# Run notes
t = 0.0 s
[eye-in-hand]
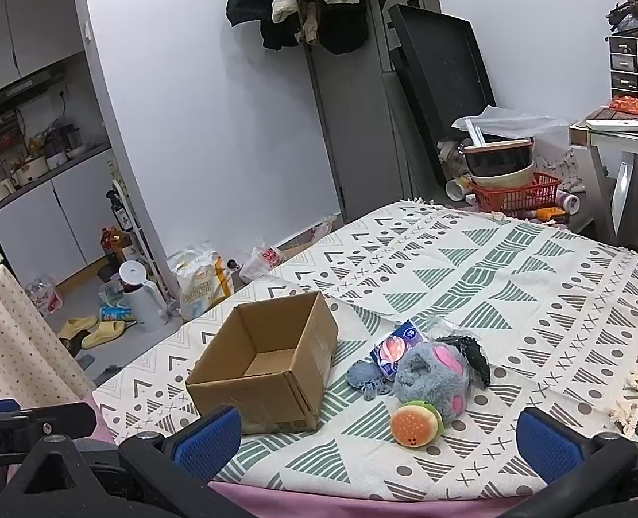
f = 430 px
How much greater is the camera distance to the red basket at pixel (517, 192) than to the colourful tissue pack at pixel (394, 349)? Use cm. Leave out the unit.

33.8

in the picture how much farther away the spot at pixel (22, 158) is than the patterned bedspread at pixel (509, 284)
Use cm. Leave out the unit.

172.2

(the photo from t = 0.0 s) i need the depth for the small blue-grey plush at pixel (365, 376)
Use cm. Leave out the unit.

56.3

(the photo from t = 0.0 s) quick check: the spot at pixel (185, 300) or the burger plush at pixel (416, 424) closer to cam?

burger plush at pixel (416, 424)

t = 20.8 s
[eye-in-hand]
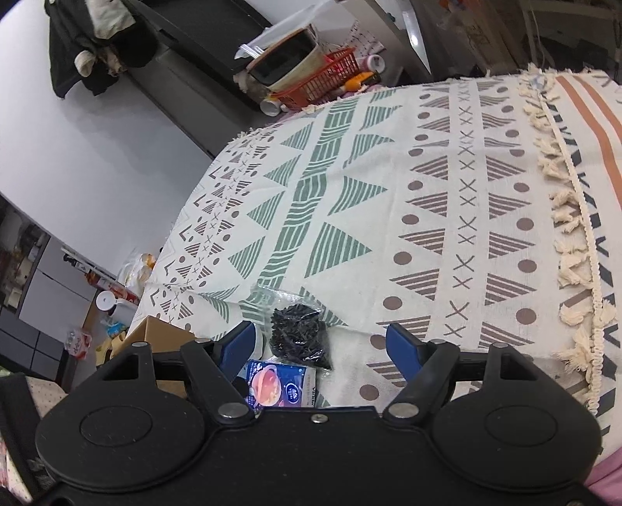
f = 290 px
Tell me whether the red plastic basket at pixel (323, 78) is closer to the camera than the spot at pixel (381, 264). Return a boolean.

false

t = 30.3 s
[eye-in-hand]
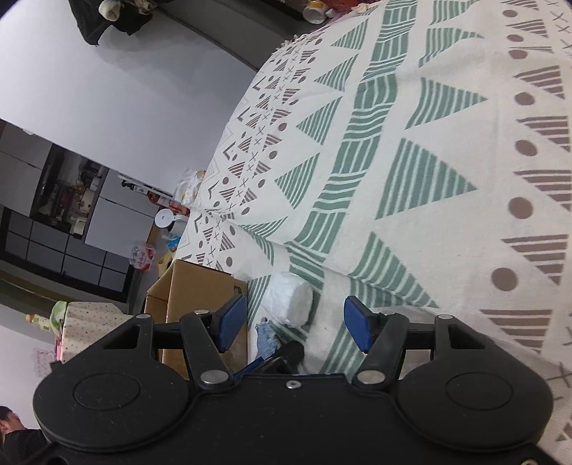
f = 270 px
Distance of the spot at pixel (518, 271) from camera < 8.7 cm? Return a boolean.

false

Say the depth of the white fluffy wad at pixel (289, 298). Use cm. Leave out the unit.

21.2

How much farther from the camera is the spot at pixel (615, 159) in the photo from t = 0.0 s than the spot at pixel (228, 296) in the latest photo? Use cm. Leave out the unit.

70.9

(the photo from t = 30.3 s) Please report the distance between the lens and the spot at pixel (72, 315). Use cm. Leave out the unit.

67.1

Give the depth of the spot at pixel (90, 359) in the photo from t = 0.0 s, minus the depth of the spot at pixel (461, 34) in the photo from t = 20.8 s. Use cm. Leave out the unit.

122.3

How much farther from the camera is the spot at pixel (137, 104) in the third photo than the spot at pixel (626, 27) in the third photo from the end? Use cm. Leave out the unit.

37.9

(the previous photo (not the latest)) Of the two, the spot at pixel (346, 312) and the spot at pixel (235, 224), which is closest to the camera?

spot at pixel (346, 312)

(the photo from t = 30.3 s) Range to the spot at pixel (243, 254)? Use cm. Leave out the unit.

34.9

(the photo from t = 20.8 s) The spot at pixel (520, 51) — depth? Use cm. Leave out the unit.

45.7

